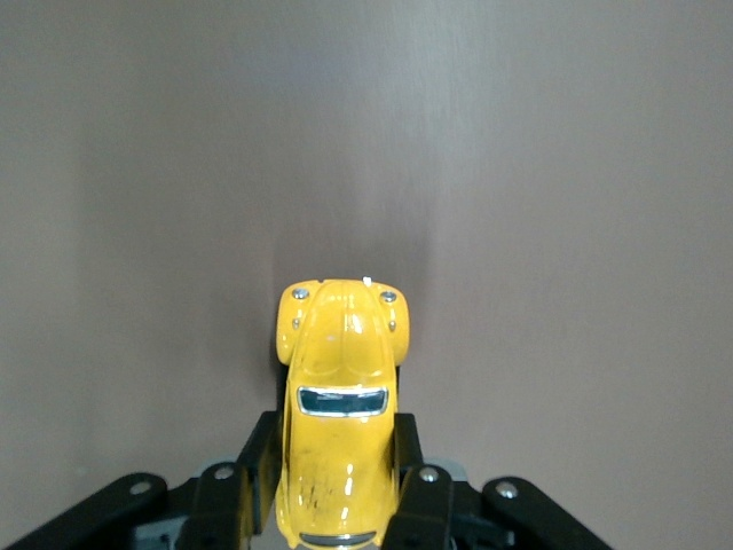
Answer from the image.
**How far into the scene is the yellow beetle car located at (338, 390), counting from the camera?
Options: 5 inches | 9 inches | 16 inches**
5 inches

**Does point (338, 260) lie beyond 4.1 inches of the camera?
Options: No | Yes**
Yes

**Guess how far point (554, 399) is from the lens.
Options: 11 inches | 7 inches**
7 inches

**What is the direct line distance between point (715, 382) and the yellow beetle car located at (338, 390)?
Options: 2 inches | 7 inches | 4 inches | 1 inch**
7 inches

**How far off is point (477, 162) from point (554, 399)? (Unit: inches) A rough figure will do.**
4 inches.

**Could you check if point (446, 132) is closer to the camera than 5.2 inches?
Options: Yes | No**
No

